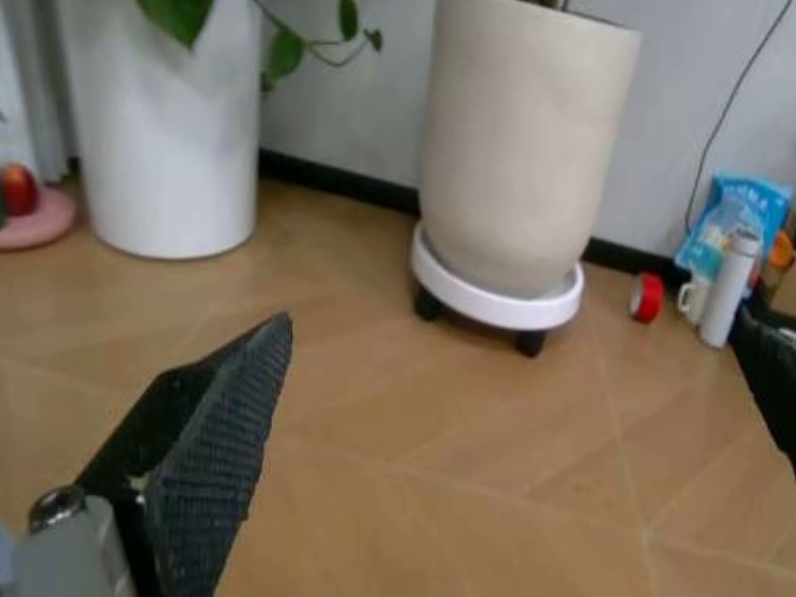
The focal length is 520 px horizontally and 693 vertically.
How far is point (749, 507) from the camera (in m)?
0.910
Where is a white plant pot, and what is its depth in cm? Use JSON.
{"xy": [518, 143], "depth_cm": 94.1}
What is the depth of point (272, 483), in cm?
74.4
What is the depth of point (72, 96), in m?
1.034
